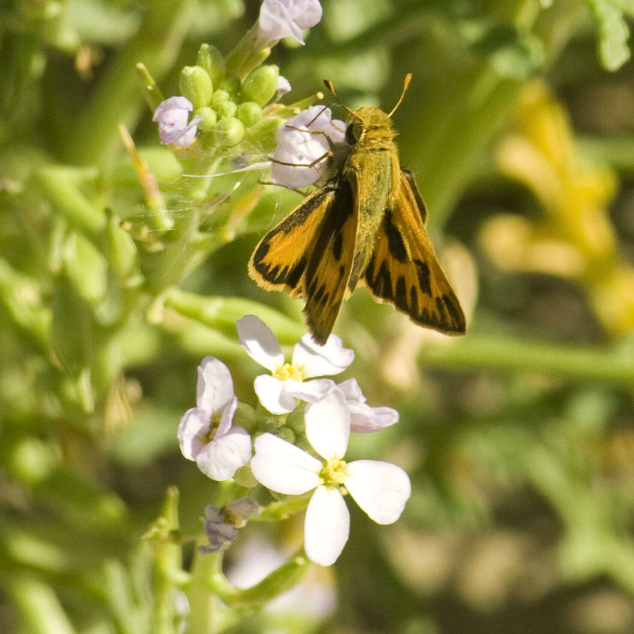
Query: Jaw opening for the white cluster of blossoms located at (319, 429) in inches?
Result: Side to side, the width of the white cluster of blossoms located at (319, 429) is about 0.8 in.
Query: What depth does the camera see the white flower located at (329, 478) at in inches?
Result: The distance between the camera and the white flower located at (329, 478) comes out to 6.4 in.
Query: Tell me how far it is between the white cluster of blossoms located at (319, 429) and the white flower located at (329, 478). (in inches)
Result: A string stretched from the white cluster of blossoms located at (319, 429) to the white flower located at (329, 478) would measure 0.2 in.
Query: Say the depth of the white cluster of blossoms located at (319, 429). (in inches)
Result: From the viewpoint of this photo, the white cluster of blossoms located at (319, 429) is 6.3 in away.
